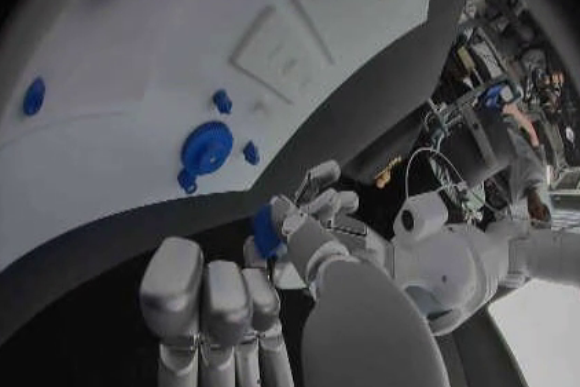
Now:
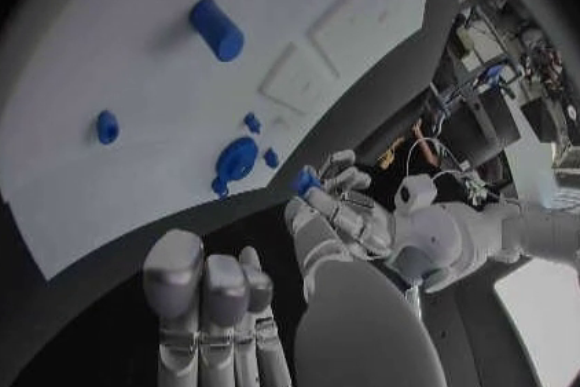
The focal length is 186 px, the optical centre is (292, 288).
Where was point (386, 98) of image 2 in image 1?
[386, 103]
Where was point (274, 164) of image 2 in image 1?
[254, 161]
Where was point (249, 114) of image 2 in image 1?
[219, 92]
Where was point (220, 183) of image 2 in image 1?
[187, 177]
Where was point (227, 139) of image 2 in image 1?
[193, 122]
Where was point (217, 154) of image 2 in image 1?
[182, 140]
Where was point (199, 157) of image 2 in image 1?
[158, 142]
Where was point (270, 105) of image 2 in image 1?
[245, 82]
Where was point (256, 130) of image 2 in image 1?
[227, 112]
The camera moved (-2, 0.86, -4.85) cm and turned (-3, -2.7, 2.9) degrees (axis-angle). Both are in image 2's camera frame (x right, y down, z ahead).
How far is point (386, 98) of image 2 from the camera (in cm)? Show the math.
In image 1: (386, 103)
Lens distortion: too large to triangulate
Depth by eye ≈ 34.4 cm
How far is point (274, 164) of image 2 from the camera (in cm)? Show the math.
In image 1: (254, 161)
Lens distortion: too large to triangulate
Depth by eye ≈ 26.4 cm
